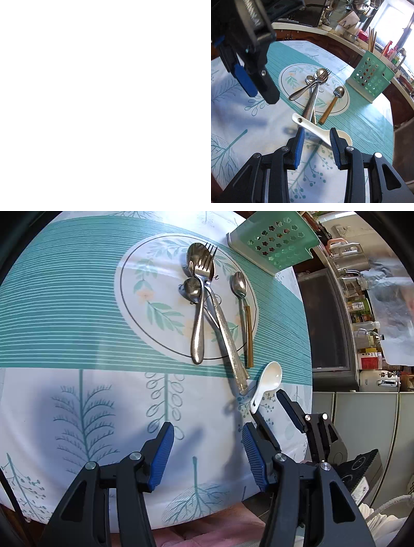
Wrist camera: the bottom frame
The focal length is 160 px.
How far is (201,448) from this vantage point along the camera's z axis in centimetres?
16.3

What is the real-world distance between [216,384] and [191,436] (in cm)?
6.1

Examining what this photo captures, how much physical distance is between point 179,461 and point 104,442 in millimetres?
76

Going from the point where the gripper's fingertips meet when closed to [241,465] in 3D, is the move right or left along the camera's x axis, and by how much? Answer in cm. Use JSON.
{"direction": "right", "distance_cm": 4.7}

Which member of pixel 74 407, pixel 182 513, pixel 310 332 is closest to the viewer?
pixel 74 407

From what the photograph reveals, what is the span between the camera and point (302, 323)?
1.049ft

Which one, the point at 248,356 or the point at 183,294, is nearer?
the point at 183,294

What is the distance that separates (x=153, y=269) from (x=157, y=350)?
9.4 centimetres

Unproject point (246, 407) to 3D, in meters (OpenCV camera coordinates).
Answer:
(0.051, 0.027, 0.200)

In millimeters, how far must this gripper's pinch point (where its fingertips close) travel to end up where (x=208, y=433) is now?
40

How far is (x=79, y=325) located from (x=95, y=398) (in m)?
0.065

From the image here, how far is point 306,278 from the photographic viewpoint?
2.099 feet

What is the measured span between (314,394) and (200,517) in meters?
0.681

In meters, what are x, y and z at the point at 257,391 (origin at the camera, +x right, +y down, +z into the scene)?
(0.062, 0.006, 0.190)

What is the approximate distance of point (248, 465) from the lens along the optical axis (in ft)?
0.665

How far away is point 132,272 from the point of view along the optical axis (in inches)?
4.75

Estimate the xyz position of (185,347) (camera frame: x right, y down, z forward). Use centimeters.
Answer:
(-2.1, -3.8, 15.5)

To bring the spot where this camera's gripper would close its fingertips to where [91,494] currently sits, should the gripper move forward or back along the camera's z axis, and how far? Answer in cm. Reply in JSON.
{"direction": "back", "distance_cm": 8.6}

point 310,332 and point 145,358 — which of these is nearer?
point 145,358

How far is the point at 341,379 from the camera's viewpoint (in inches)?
20.00

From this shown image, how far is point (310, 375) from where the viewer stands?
31.9cm

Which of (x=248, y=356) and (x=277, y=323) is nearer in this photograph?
(x=248, y=356)

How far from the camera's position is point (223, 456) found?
179 millimetres

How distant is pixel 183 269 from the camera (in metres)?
0.152

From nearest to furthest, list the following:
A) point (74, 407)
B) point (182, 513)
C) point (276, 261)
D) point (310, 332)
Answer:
point (74, 407), point (182, 513), point (276, 261), point (310, 332)

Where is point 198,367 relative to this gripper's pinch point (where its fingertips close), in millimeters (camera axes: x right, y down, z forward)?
(-8, -53, 32)

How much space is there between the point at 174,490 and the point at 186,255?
27.9 cm
